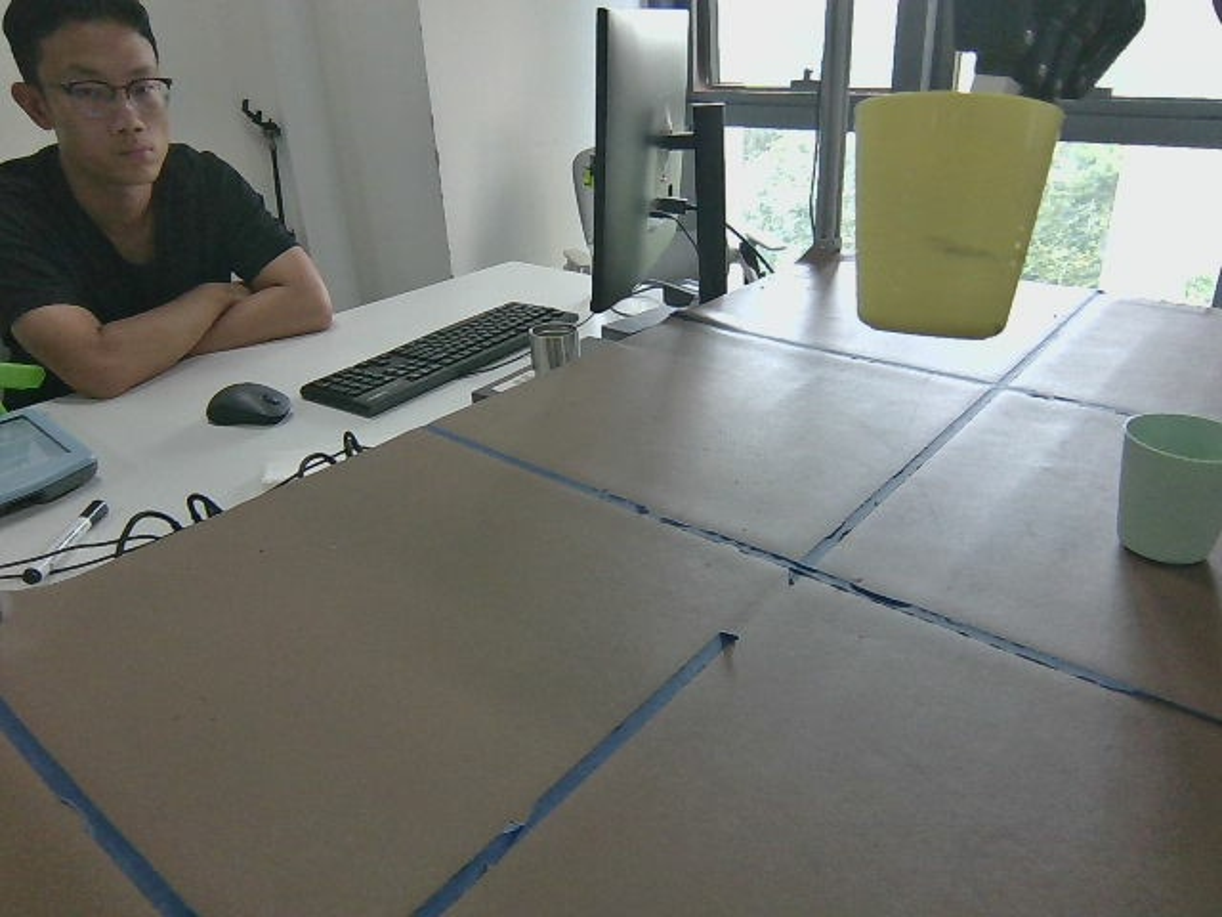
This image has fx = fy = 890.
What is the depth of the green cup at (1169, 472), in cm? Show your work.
Actual size ≈ 9.9 cm
Edges: (1169, 415), (1169, 562)
Size in pixels = 562 - 415 = 147 px
Distance = focal length · actual size / size in pixels = 890 · 9.9 / 147 = 59.9 cm
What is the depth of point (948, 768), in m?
0.44
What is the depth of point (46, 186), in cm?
120.9
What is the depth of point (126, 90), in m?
1.12
